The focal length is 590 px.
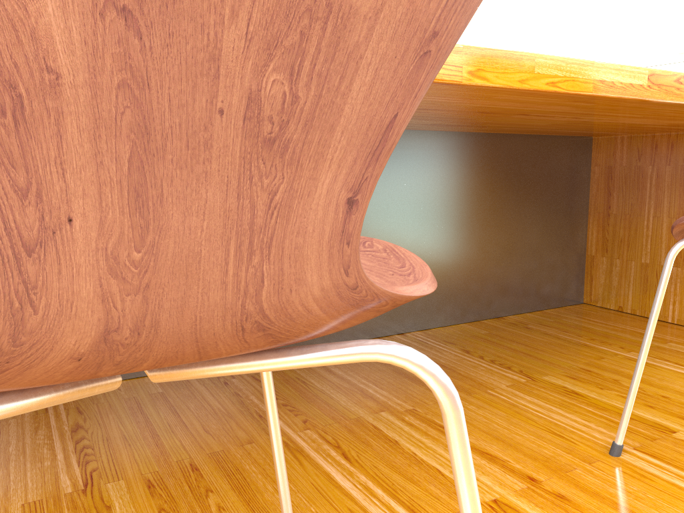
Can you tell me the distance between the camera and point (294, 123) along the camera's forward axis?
25 centimetres

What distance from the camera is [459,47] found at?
0.73 metres

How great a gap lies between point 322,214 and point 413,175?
1.37 metres

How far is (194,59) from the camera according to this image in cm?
22

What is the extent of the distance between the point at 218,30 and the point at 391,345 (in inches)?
7.1

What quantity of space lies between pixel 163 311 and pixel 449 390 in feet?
0.52

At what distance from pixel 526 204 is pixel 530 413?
876 millimetres

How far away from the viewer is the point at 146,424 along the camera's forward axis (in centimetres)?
107

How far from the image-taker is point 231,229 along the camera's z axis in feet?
0.80

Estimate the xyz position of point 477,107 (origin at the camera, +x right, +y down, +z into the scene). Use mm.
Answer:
(233, -256, 1020)

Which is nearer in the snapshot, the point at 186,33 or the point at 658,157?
the point at 186,33

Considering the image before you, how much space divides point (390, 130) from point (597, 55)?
11.1m

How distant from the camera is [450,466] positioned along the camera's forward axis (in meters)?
0.91

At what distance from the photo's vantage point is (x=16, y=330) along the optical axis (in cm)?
22

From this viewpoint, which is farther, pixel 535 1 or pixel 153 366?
pixel 535 1

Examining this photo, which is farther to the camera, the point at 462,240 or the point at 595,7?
the point at 595,7

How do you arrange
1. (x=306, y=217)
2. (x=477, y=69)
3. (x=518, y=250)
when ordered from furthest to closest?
(x=518, y=250) → (x=477, y=69) → (x=306, y=217)

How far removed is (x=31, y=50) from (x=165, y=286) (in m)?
0.10

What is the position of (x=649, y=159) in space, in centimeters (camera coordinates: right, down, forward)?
(92, -29, 177)

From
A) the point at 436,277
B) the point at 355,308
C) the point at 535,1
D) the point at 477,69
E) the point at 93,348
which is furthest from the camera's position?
the point at 535,1

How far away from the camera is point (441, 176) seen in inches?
65.0

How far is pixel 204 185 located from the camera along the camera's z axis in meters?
0.23

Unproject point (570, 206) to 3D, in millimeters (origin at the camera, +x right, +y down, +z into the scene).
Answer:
(743, -164, 1925)
